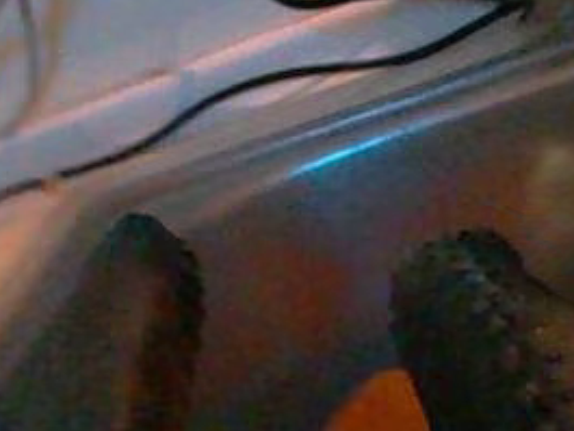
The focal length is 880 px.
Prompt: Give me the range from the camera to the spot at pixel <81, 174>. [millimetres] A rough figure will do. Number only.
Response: 514

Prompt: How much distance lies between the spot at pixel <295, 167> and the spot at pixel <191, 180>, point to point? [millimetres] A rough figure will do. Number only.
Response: 59

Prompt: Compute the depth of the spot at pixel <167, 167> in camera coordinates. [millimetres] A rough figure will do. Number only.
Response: 467

